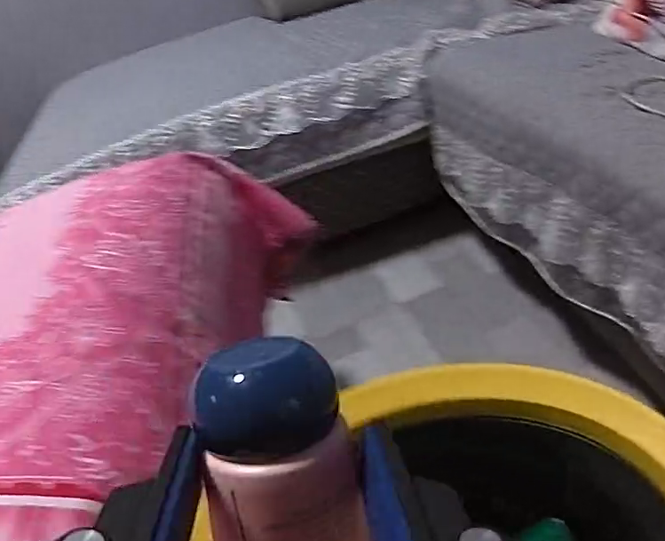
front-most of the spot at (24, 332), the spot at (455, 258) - the spot at (24, 332)
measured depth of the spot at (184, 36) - 1.765 m
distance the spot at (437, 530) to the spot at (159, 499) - 0.048 m
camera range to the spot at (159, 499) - 0.086 m
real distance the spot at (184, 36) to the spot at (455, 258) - 1.260 m
